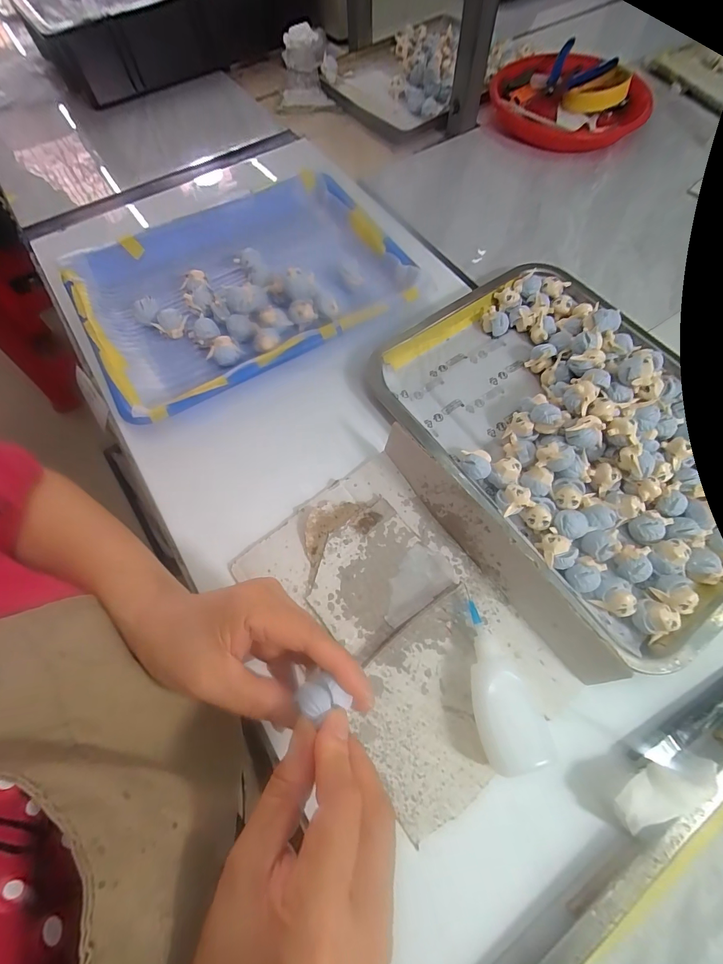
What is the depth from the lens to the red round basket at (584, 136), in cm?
57.1
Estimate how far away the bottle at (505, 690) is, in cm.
26.5
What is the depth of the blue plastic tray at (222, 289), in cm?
41.8
